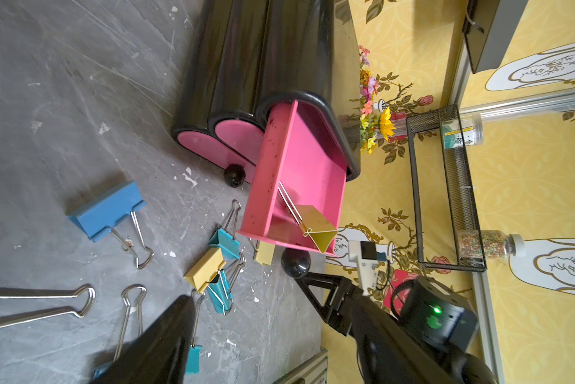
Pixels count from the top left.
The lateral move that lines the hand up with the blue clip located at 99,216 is 14.0 cm left.
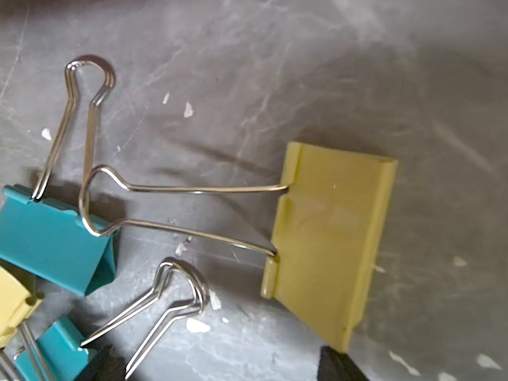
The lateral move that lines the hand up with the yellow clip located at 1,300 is 8.9 cm left.
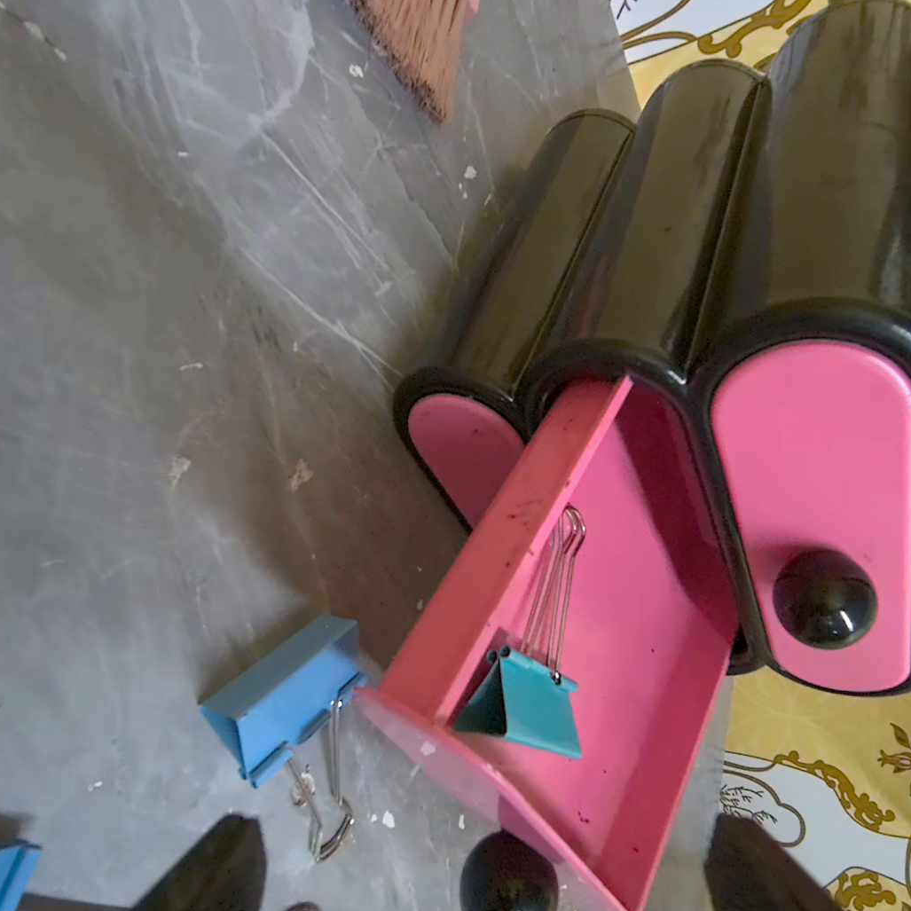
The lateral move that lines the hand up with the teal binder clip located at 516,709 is 1.2 cm right.
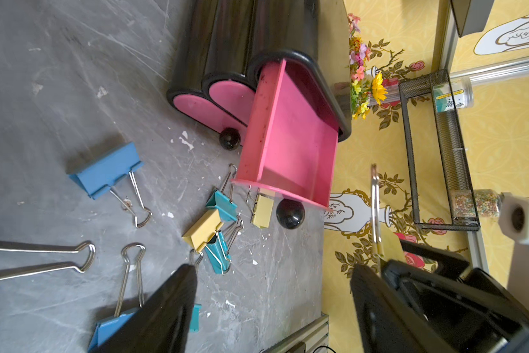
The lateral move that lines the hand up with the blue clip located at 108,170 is 14.4 cm left.
